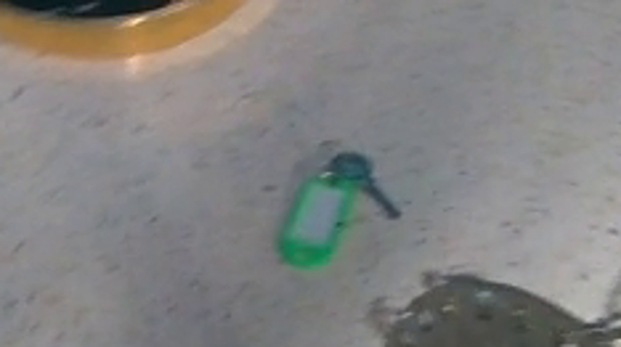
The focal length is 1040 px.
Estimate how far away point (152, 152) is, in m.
0.444
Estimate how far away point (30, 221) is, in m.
0.413
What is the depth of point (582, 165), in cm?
45.2
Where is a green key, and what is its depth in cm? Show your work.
Location: (314, 218)
Endpoints: (280, 240), (375, 181)
Span in the image = √((375 - 280)² + (240 - 181)²) = 112 px
Real span ≈ 4.9 cm
Depth = focal length · real span / span in the image = 1040 · 4.9 / 112 = 45.5 cm
